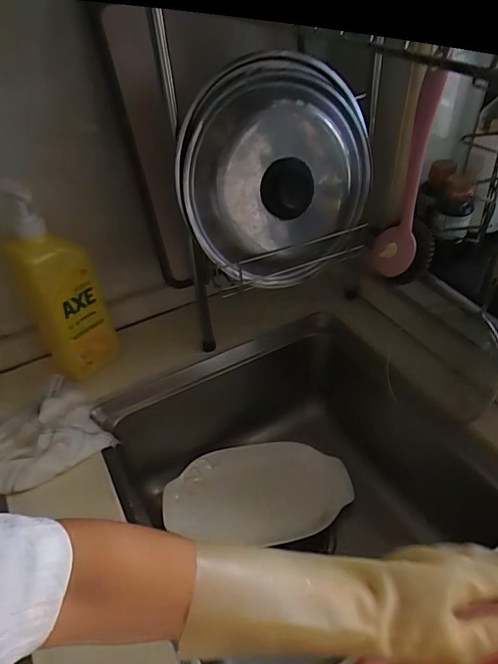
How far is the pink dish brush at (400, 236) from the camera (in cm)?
55.4
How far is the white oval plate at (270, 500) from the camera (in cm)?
78.0
